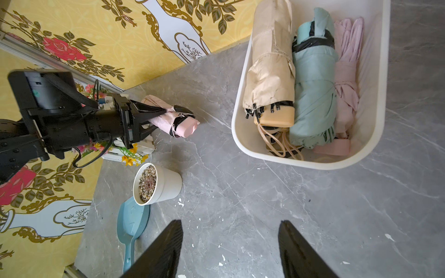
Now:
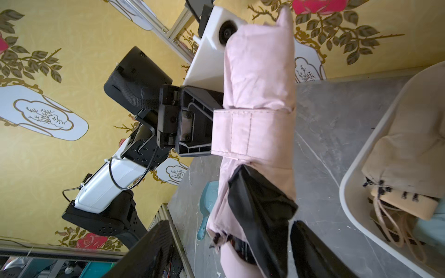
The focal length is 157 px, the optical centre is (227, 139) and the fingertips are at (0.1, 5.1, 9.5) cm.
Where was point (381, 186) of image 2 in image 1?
[255, 109]
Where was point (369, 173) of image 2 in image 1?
[245, 103]
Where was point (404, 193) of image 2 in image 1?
[271, 107]
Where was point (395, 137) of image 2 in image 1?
[255, 66]
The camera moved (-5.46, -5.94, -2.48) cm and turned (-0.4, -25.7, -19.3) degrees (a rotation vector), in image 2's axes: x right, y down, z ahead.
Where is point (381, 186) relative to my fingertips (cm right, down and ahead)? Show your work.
Match in image 1: (255, 109)
Lens distortion: small, but non-square pixels can throw off triangulation
Depth ≈ 18.1 cm
Right of the camera ≈ 17.8 cm
Down from the camera ≈ 5.0 cm
From the fingertips = (right, down, depth) - fingertips = (17.8, 5.0, 18.1) - (0.1, 5.1, 9.5) = (17.7, -0.1, 8.6) cm
Between the fingers? no
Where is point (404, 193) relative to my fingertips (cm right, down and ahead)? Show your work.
Match in image 1: (271, 107)
Lens distortion: small, but non-square pixels can throw off triangulation
Depth ≈ 17.3 cm
Right of the camera ≈ 19.6 cm
Down from the camera ≈ 5.5 cm
From the fingertips = (right, down, depth) - fingertips = (19.6, 5.5, 17.3) - (0.1, 5.1, 9.5) = (19.5, 0.4, 7.8) cm
Between the fingers? no
